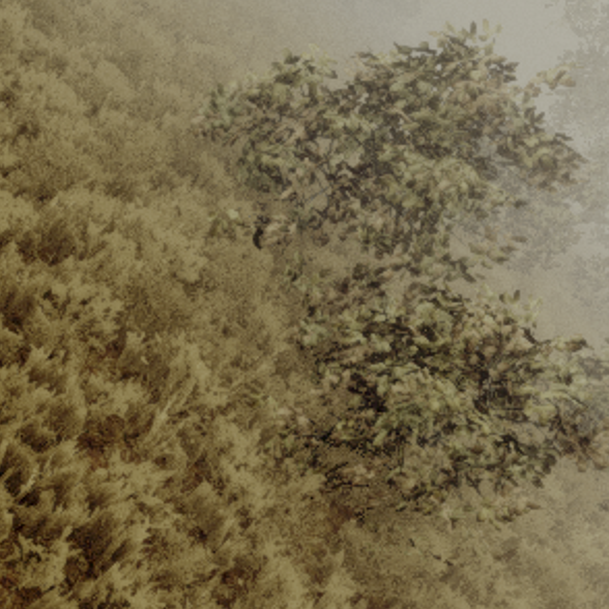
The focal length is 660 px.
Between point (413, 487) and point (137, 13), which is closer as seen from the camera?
point (413, 487)

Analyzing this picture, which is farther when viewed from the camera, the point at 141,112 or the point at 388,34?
the point at 388,34

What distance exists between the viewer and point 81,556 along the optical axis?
3.91m

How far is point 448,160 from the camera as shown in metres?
6.96

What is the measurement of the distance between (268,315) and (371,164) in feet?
10.6

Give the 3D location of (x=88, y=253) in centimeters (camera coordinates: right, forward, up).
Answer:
(-183, 534, 43)

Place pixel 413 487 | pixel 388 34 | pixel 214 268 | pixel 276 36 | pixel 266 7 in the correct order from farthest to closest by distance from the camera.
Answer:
pixel 388 34, pixel 266 7, pixel 276 36, pixel 214 268, pixel 413 487

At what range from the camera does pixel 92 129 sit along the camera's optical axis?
6702mm

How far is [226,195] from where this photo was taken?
8143 millimetres

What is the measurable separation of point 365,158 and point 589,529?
5467 millimetres

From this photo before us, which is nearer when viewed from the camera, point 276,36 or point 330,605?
point 330,605

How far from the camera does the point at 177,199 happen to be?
6.88m

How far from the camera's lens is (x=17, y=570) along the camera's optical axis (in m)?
3.51

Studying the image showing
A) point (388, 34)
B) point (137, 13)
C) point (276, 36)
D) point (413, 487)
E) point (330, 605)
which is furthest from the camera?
point (388, 34)

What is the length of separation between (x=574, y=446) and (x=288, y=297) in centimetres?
328

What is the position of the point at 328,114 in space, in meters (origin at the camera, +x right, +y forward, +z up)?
(0.21, 6.83, 1.98)

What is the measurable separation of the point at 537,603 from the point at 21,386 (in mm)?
5149

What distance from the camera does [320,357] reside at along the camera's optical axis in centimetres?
682

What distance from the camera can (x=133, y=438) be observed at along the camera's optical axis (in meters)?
4.82

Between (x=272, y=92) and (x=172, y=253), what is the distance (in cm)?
260

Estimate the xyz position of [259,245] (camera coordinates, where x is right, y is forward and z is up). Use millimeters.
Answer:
(-501, 6943, 640)

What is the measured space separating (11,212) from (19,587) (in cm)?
277

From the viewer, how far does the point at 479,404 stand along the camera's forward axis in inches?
204
